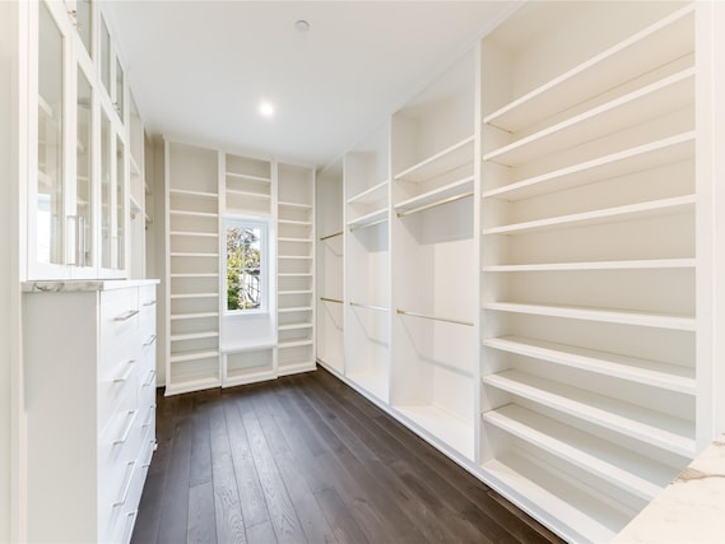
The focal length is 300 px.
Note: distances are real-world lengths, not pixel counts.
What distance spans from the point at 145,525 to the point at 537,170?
9.46ft

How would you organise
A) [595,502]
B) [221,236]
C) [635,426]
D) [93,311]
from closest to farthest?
[93,311], [635,426], [595,502], [221,236]

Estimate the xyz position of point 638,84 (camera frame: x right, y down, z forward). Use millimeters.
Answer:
(1269, -867, 1464)

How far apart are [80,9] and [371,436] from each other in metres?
3.04

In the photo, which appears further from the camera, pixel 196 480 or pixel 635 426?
pixel 196 480

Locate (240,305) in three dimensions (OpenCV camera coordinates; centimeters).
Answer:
(-158, 42, 367)

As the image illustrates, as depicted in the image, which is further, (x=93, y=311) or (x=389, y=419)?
(x=389, y=419)

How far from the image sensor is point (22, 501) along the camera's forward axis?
2.50 feet

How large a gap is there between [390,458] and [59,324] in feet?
6.55

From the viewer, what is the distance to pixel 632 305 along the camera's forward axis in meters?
1.47

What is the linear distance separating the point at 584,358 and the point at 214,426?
103 inches

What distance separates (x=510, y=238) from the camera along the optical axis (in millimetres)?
1970

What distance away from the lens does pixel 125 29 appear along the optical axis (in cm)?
168

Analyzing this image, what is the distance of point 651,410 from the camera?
140 centimetres

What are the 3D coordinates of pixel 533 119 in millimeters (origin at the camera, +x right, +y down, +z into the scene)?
(998, -905, 1830)

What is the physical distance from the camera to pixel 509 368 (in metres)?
1.96

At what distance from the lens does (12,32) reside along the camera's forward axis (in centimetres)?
79

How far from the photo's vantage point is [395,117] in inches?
105

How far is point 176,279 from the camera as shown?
3175 millimetres

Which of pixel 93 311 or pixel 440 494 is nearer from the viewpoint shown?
pixel 93 311

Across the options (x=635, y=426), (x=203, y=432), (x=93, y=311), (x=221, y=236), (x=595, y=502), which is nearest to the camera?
(x=93, y=311)

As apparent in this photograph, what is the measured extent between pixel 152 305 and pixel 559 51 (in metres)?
2.86

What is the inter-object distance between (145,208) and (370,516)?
339 centimetres
